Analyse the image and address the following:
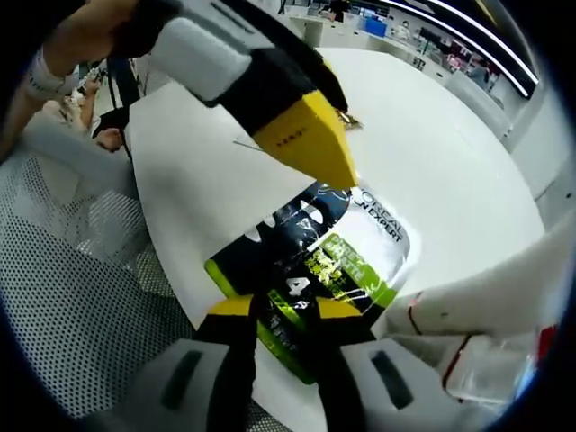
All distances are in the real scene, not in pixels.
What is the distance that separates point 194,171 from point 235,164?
0.140ft

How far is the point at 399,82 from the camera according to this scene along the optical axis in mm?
352

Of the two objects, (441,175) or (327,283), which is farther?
(441,175)

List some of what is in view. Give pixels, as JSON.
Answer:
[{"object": "round white table", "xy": [449, 154]}, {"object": "white tube", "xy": [496, 296]}]

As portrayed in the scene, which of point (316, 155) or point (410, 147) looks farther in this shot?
point (410, 147)

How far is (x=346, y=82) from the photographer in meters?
0.291

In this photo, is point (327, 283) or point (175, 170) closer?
point (327, 283)

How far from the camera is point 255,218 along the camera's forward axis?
15.1 centimetres

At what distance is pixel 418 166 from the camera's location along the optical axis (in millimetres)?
194

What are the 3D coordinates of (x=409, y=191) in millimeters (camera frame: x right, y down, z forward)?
(135, -27, 174)

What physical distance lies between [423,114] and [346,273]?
1.225 ft

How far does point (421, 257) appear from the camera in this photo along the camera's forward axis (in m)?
0.139

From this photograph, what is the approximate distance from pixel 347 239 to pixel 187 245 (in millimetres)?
128

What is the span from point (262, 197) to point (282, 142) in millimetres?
104

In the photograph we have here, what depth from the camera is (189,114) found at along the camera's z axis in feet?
0.726

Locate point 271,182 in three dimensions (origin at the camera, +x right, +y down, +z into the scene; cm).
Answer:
(-1.3, -3.0, 16.8)

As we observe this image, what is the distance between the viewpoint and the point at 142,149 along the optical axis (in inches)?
7.48

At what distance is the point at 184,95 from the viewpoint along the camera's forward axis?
0.254 m
